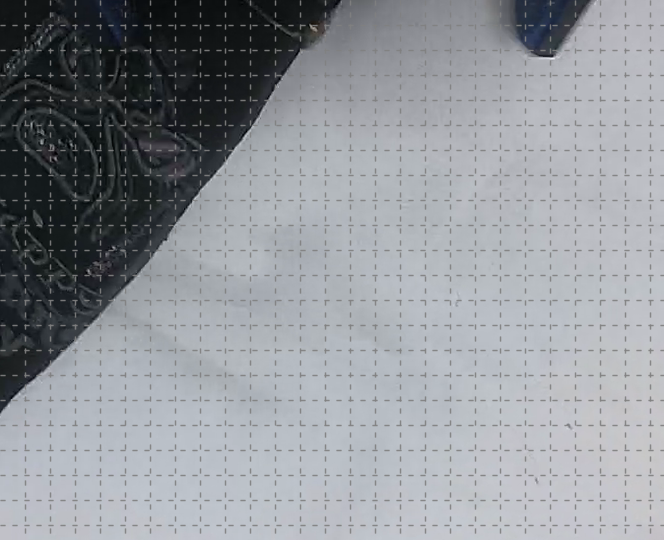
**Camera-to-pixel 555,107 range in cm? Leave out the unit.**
18.2

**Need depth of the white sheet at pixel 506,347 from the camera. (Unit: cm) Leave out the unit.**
20.9

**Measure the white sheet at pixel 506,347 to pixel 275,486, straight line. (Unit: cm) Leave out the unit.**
10.2

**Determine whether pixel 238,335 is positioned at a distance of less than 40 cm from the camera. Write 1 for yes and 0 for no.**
1

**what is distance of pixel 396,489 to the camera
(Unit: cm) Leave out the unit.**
22.6

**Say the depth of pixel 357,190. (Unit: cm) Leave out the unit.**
19.1

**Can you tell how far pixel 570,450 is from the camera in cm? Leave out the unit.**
22.2

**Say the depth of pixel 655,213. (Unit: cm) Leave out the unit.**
19.4

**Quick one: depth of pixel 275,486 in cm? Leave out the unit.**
22.7

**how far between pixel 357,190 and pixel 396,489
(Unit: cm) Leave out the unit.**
11.7

